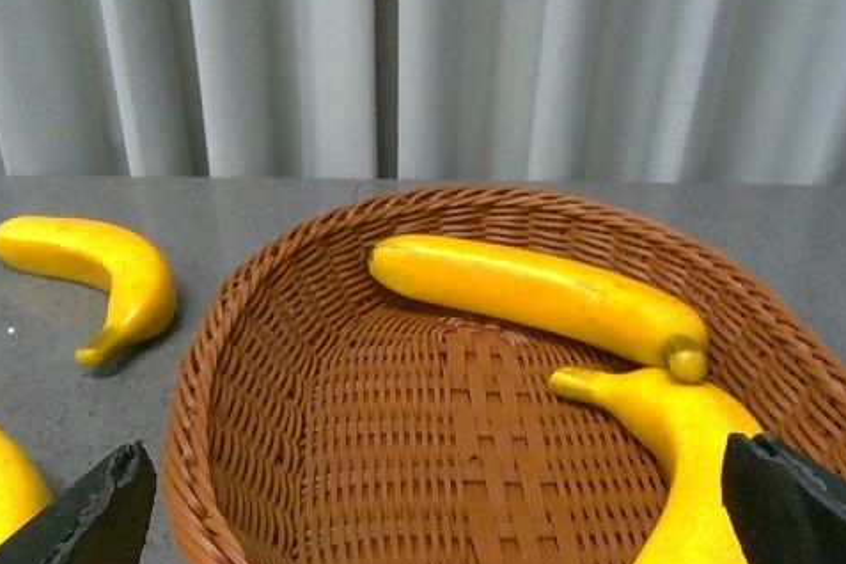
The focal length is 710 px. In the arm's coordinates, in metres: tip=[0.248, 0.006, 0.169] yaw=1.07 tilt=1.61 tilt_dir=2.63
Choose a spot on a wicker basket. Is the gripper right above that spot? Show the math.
Wicker basket: at (412, 529)
Where the gripper would land: below the picture
Gap right in the picture ≈ 0.009 m
Gap up in the picture ≈ 0.126 m
Picture right, in the arm's axes = (cos(yaw), sin(yaw)) = (cos(1.07), sin(1.07)) = (0.480, 0.877)
Picture up, in the arm's axes = (-sin(yaw), cos(yaw)) = (-0.877, 0.480)
Move = gap right × picture right + gap up × picture up = 0.009 × (0.480, 0.877) + 0.126 × (-0.877, 0.480) = (-0.106, 0.068) m
Target = tip + move = (0.248, 0.006) + (-0.106, 0.068) = (0.142, 0.074) m
Length of the move = √((-0.106)² + 0.068²) = 0.126 m
Lined up (within 0.02 m)? 0.126 ≥ 0.02, so no
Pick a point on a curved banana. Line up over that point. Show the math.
Curved banana: at (584, 302)
Where the gripper would land: below the picture
Gap right in the picture ≈ 0.103 m
Gap up in the picture ≈ 0.235 m
Picture right, in the arm's axes = (cos(yaw), sin(yaw)) = (cos(1.07), sin(1.07)) = (0.480, 0.877)
Picture up, in the arm's axes = (-sin(yaw), cos(yaw)) = (-0.877, 0.480)
Move = gap right × picture right + gap up × picture up = 0.103 × (0.480, 0.877) + 0.235 × (-0.877, 0.480) = (-0.157, 0.203) m
Target = tip + move = (0.248, 0.006) + (-0.157, 0.203) = (0.091, 0.209) m
Length of the move = √((-0.157)² + 0.203²) = 0.257 m
Already lined up (within 0.02 m)? 0.257 ≥ 0.02, so no
